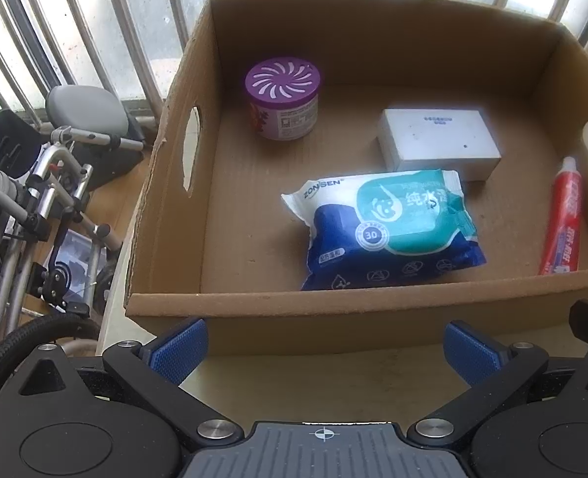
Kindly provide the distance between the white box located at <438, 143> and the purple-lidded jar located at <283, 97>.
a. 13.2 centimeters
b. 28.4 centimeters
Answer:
a
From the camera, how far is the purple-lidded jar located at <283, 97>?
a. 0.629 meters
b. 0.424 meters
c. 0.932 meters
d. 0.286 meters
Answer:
d
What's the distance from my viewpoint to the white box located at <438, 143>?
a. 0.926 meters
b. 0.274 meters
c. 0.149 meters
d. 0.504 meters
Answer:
b
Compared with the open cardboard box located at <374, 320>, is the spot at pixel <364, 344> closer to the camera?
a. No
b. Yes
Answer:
a
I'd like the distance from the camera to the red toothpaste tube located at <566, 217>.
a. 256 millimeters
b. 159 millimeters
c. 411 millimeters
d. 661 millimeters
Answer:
a
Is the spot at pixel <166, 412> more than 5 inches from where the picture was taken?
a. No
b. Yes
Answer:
a
